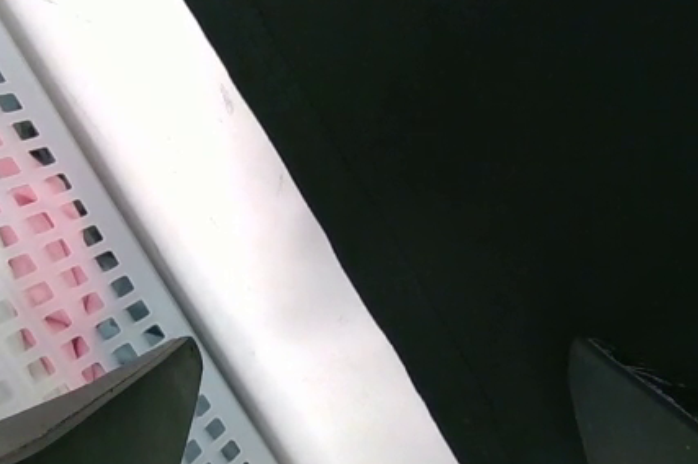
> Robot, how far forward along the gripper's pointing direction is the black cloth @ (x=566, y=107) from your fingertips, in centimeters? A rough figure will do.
2 cm
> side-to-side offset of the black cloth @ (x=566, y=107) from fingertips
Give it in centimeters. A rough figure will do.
right: 4 cm
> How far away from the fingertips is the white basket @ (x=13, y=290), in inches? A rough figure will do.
5 in
